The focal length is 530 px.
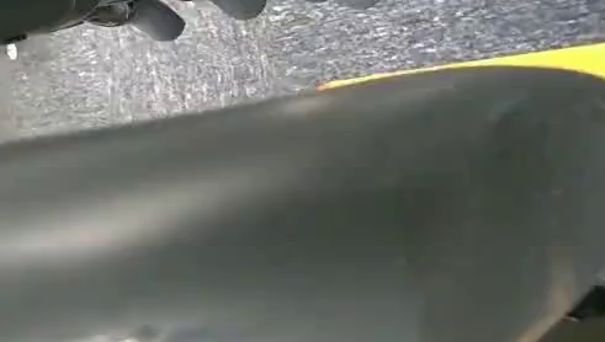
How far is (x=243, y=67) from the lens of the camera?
2.605ft

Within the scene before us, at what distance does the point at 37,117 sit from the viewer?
122.4 centimetres

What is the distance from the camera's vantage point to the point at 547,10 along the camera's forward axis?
53.0 centimetres

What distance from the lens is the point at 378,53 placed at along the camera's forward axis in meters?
0.650

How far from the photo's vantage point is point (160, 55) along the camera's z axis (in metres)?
0.905

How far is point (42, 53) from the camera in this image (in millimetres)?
1156

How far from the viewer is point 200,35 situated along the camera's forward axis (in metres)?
0.838

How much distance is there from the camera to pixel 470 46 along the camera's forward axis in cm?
58.3
